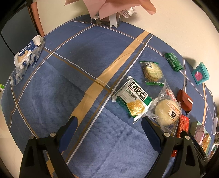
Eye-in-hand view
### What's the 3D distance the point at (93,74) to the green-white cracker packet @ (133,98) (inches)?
4.1

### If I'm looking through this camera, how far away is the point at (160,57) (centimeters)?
23.7

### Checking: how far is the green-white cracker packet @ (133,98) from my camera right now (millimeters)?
153

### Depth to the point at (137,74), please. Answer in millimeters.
203

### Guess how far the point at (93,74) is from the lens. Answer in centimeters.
19.0

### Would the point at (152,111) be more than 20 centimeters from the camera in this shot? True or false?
False.

